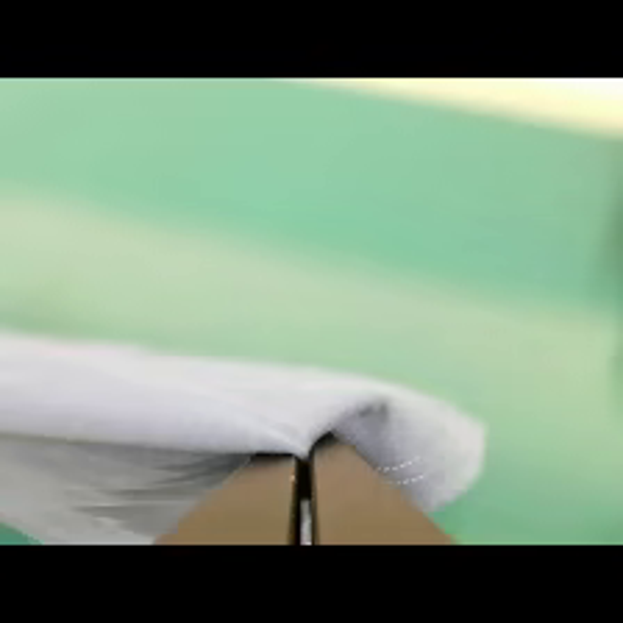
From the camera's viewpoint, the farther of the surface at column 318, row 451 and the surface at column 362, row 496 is the surface at column 318, row 451.
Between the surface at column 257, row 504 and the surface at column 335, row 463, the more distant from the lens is the surface at column 335, row 463.
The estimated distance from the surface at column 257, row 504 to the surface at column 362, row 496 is 2.0 cm.
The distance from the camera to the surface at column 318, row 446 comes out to 15.3 cm.
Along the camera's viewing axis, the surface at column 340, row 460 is 14.2 cm out.
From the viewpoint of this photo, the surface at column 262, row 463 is 14.0 cm away.
